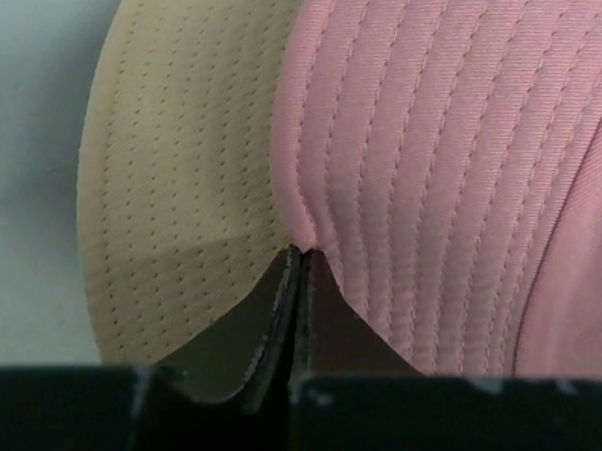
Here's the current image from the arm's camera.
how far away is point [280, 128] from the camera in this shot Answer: 131 mm
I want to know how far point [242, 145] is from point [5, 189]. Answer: 128 mm
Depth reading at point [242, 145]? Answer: 151 mm
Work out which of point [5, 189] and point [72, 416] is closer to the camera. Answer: point [72, 416]
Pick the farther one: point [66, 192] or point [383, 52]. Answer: point [66, 192]
